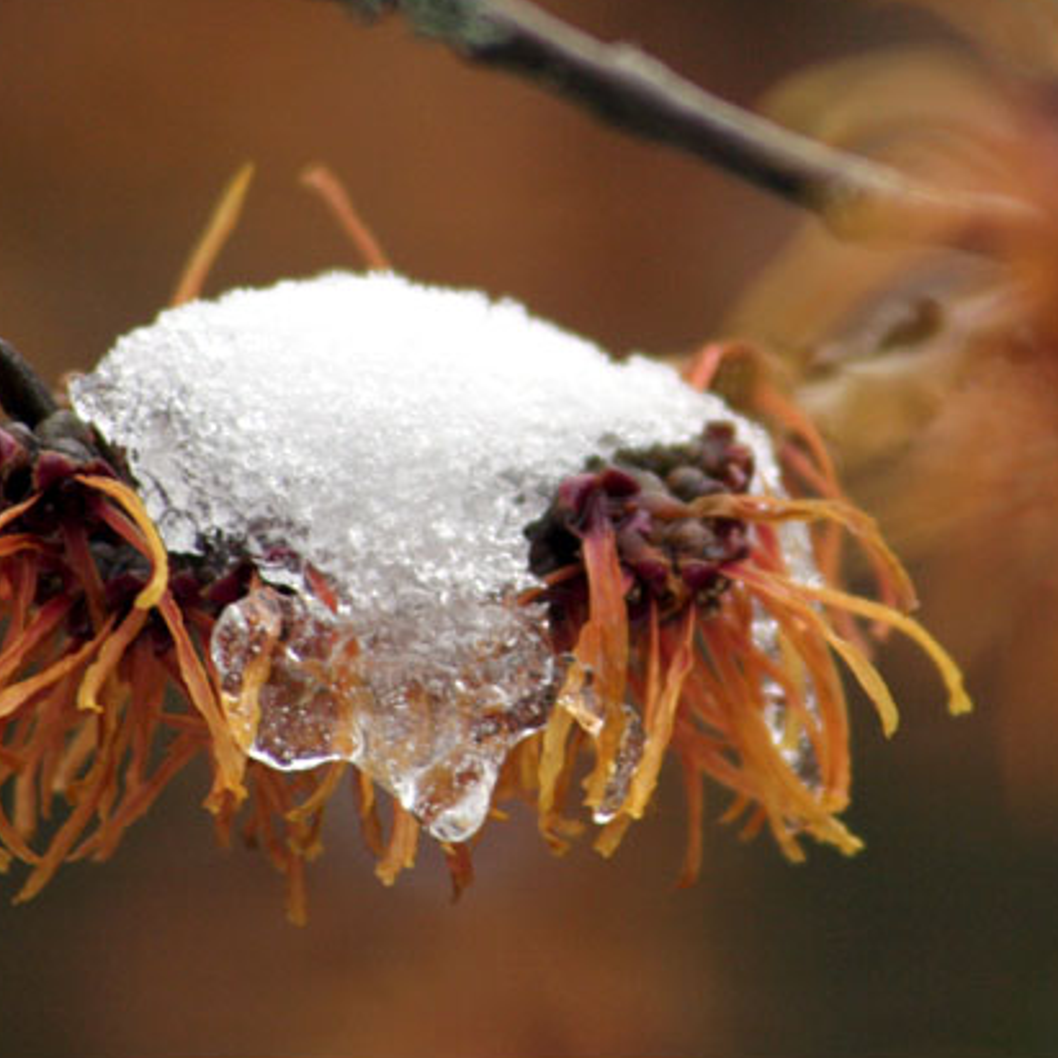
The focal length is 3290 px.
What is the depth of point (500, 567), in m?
0.130
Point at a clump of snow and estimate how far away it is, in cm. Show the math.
Location: (382, 505)
Edge pixels: (243, 289), (531, 727)
Span in the image = sqrt((531 - 243)^2 + (727 - 289)^2) = 524 px
True span ≈ 2.1 cm
Distance = focal length * true span / span in the image = 3290 * 2.1 / 524 = 13.2 cm
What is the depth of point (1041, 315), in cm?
15.5
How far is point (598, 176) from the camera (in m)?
0.157
